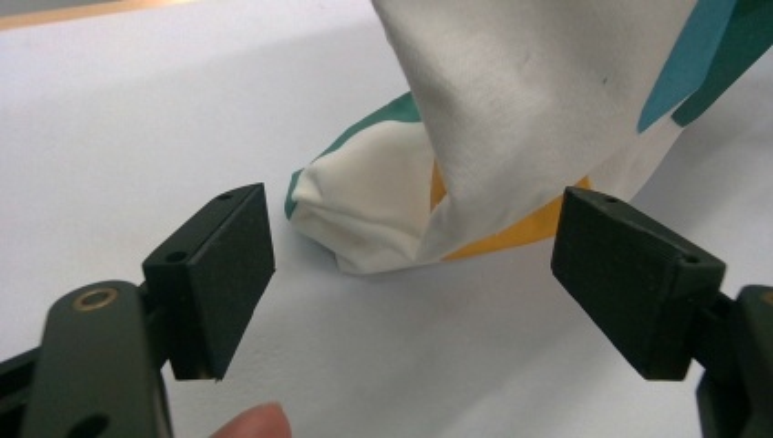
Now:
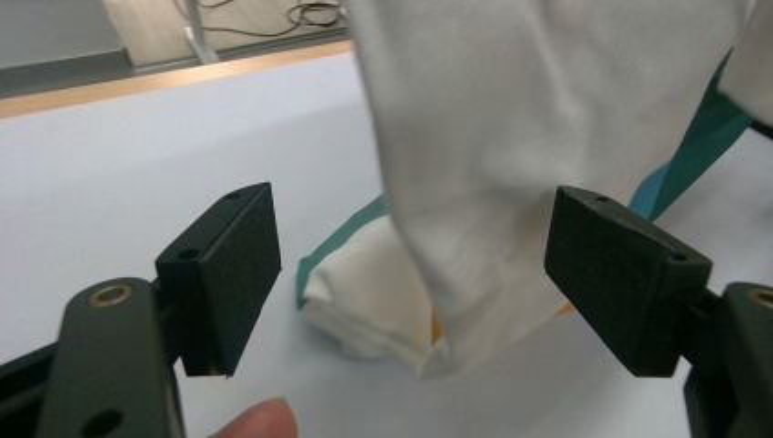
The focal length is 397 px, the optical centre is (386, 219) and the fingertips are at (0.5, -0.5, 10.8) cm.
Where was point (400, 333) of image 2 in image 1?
[394, 219]
